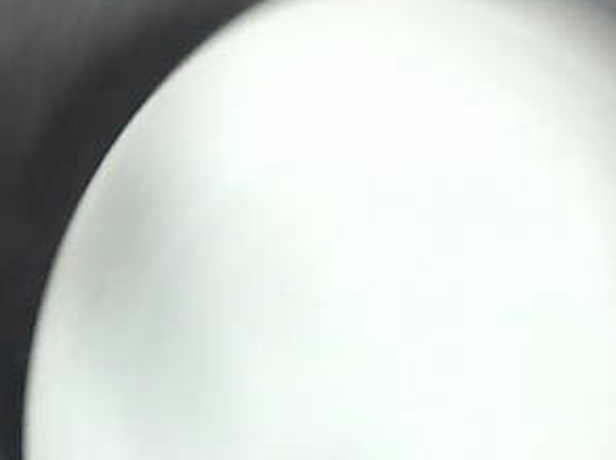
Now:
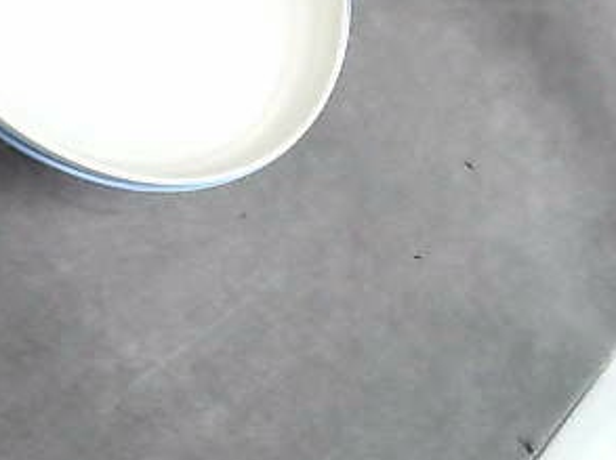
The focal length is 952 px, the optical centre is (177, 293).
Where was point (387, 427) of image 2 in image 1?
out of view
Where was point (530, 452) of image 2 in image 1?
out of view
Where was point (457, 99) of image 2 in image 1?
out of view
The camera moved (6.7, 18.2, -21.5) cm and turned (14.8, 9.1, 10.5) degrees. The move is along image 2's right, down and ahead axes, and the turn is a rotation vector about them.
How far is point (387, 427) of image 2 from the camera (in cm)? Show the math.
Same point in image 1: out of view, so can't triangulate
Depth ~ 43.7 cm
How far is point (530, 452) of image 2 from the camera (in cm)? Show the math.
Same point in image 1: out of view, so can't triangulate
Depth ~ 46.4 cm
